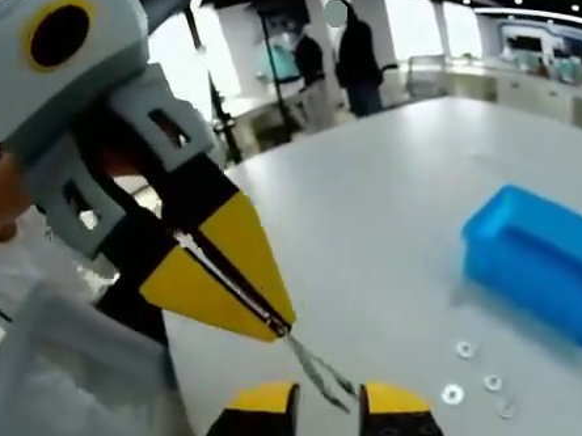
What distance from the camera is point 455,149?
0.485 meters

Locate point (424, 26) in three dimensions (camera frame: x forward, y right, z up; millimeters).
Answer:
(3191, 1925, 3106)

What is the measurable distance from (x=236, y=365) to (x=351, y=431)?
12.3 cm

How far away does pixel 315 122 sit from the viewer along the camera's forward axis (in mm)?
2184

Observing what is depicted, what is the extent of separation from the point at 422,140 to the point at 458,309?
0.468 meters

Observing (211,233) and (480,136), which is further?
(480,136)

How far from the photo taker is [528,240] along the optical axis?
23.0 cm

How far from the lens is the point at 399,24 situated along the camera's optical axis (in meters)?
3.044

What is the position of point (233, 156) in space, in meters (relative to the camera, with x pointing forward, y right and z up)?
(0.911, -0.197, 0.210)

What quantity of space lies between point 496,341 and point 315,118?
86.89 inches

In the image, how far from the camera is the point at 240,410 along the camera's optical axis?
73mm

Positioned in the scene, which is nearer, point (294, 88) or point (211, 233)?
point (211, 233)

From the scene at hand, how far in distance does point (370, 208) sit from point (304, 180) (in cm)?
17.9

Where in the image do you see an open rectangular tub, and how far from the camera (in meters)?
(548, 257), 0.202 meters

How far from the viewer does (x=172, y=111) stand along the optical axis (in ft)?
0.317

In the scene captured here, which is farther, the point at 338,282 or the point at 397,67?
the point at 397,67

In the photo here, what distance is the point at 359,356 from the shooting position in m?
0.204

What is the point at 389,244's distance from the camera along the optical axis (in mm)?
310

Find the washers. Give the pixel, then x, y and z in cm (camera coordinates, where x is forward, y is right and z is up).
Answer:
[464, 348], at (17.4, 14.1, -10.7)
